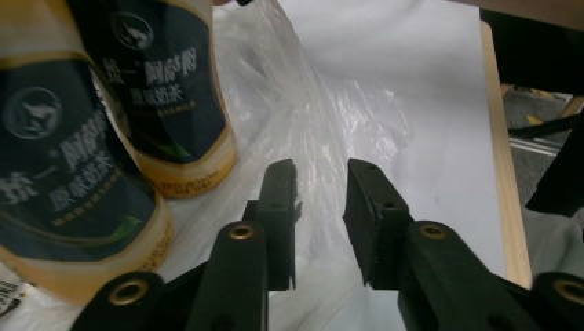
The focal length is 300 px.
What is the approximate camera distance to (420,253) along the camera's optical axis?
2.48 inches

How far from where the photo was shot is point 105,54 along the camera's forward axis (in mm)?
103

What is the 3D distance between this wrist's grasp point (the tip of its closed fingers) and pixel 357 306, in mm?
69

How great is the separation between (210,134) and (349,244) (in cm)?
9.3

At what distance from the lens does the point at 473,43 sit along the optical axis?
0.306 metres

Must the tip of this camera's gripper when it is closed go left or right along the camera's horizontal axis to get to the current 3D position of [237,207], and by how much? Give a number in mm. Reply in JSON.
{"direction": "left", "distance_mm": 40}

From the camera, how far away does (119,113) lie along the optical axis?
128 millimetres

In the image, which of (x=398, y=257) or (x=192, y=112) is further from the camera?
(x=192, y=112)

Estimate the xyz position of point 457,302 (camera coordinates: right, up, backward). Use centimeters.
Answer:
(2.8, -2.3, -5.0)

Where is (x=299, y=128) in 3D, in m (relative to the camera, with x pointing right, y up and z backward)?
(0.005, 0.026, -0.211)

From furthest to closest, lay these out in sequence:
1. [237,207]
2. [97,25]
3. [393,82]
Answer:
[393,82], [237,207], [97,25]

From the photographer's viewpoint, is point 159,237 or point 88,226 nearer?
point 88,226

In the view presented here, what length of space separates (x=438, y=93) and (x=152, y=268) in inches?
9.58

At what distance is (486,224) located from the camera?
0.569 feet

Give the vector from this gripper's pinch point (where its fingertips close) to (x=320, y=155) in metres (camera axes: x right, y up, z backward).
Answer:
(0.009, 0.014, -0.085)

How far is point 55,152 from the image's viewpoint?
0.080 meters

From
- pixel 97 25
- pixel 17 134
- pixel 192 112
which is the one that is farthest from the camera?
pixel 192 112

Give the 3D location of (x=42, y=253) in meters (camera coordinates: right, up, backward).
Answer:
(-0.082, -0.029, -0.097)

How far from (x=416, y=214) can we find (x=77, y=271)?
0.542 feet

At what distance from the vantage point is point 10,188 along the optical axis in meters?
0.076

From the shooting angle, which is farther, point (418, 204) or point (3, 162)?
point (418, 204)

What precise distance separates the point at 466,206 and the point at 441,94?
0.360 feet

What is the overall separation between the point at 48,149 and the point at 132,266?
0.067 m

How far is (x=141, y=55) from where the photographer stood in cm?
10.4

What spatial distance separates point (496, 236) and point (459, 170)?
0.047 metres

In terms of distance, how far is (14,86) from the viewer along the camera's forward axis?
6.4cm

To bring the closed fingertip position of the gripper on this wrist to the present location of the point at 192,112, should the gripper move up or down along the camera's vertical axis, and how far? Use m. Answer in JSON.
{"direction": "up", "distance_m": 0.031}
